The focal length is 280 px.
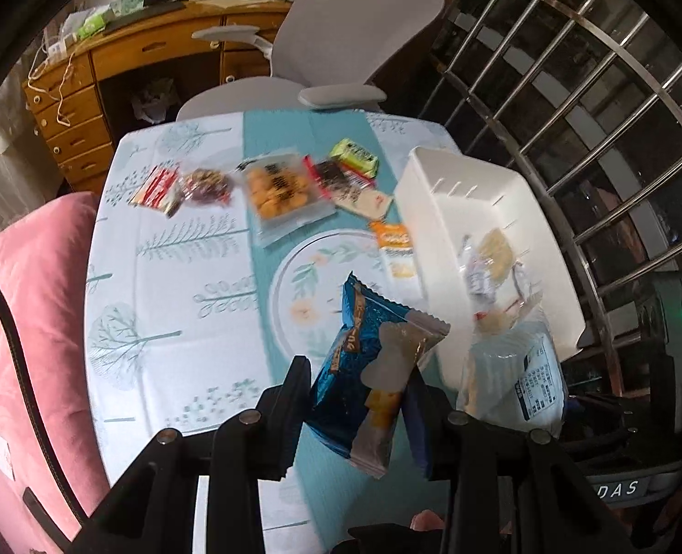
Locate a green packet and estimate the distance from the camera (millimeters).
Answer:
(355, 155), 401 millimeters

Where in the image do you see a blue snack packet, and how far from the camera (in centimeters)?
[374, 373], 9.9 centimeters

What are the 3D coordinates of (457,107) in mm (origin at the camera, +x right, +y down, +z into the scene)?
(318, -482, 646)

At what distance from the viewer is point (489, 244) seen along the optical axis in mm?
386

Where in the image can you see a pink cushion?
(30, 327)

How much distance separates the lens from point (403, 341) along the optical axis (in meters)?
0.10

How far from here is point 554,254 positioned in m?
0.36

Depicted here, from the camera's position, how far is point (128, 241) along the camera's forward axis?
285mm

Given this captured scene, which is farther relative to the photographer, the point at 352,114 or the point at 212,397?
the point at 352,114

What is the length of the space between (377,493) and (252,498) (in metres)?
0.27

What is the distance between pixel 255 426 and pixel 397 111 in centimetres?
107.4

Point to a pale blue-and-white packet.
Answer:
[517,377]

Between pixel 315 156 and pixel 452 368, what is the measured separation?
1.165 ft

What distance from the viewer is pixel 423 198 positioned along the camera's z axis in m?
0.32

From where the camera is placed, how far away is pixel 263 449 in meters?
0.07

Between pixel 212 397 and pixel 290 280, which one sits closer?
pixel 212 397

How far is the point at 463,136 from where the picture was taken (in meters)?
0.66

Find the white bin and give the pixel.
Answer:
(448, 198)

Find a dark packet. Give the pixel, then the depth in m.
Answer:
[332, 172], 0.362 m

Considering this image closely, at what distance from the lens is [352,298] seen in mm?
113

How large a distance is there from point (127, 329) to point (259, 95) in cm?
80.2

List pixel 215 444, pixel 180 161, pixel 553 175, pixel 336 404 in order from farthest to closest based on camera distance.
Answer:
pixel 553 175, pixel 180 161, pixel 336 404, pixel 215 444

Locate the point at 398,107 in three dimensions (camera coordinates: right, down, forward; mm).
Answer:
(202, -616, 882)
